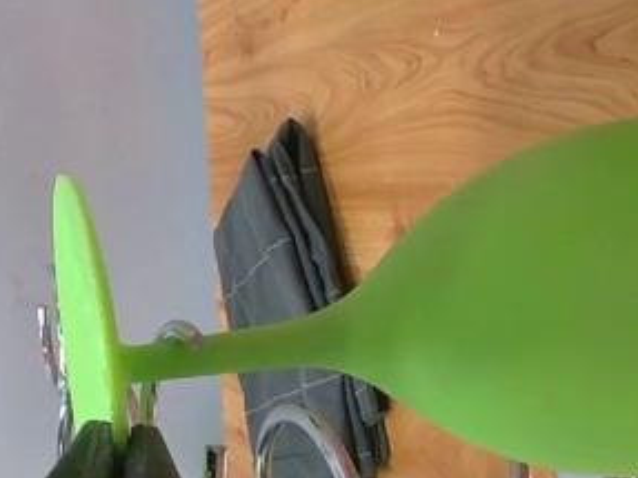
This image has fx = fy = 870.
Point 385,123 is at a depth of 54 centimeters.
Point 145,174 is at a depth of 85 centimeters.
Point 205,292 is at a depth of 89 centimeters.
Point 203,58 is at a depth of 80 centimeters.
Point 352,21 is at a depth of 57 centimeters.
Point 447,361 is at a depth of 17 centimeters.
